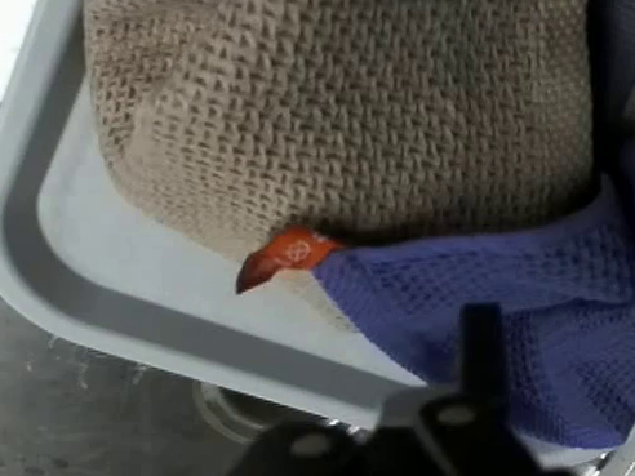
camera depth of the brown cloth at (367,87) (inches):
9.9
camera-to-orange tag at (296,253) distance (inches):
10.7
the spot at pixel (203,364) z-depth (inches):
15.9
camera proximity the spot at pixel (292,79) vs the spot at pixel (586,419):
spot at pixel (292,79)
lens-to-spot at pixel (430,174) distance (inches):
10.3
